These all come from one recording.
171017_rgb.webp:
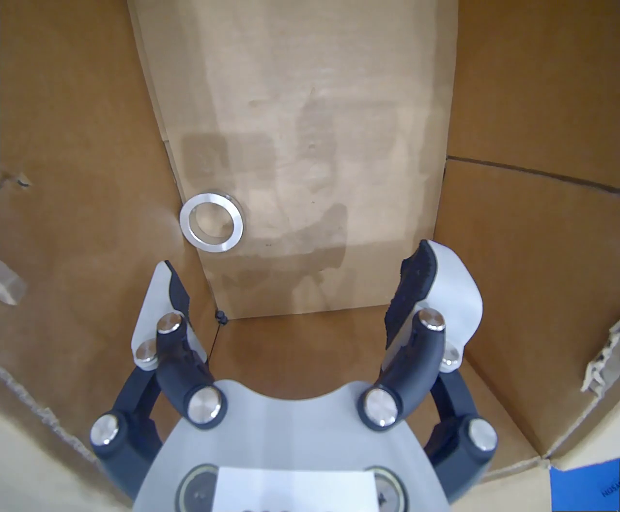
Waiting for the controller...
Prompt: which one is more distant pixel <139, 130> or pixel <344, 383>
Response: pixel <344, 383>

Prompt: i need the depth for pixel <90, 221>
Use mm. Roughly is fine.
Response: 99

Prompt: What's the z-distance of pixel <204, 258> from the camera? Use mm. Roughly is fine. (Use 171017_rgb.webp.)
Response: 212

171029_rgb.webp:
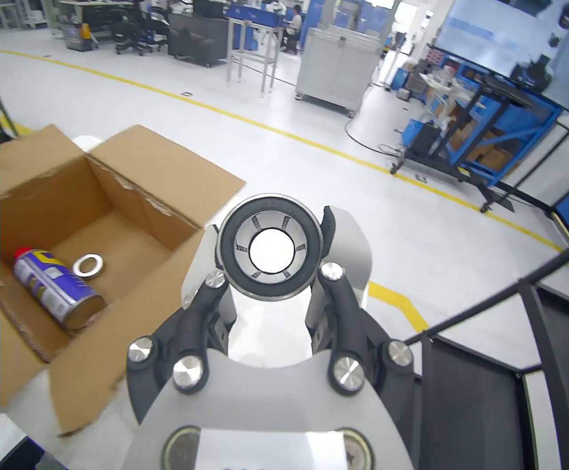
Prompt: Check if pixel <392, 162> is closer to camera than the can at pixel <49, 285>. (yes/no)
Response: No.

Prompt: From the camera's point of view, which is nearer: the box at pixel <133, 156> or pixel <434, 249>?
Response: box at pixel <133, 156>

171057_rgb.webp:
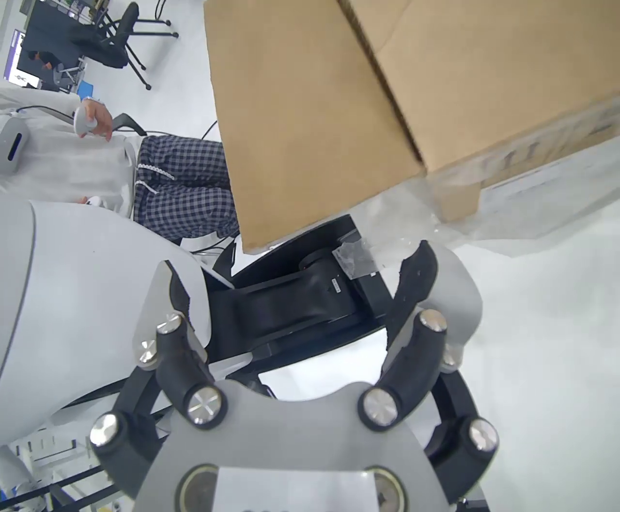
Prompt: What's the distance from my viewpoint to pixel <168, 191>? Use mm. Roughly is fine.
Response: 745

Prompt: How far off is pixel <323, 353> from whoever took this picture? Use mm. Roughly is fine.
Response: 569

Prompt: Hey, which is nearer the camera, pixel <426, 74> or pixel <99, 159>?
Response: pixel <426, 74>

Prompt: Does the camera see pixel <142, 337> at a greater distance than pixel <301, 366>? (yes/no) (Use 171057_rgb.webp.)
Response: No.

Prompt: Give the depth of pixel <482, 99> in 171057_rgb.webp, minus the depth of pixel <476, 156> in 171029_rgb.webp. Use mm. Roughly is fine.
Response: -2122

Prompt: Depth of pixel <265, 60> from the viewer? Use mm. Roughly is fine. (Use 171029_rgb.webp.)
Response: 2601

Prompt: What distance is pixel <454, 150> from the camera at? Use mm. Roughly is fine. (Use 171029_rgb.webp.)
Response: 2279

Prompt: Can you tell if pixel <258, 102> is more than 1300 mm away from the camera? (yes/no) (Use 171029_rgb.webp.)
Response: Yes.

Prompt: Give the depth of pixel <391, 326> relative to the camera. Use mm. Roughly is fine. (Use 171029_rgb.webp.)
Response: 1093

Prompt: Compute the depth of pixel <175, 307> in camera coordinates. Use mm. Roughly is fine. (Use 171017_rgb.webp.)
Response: 91

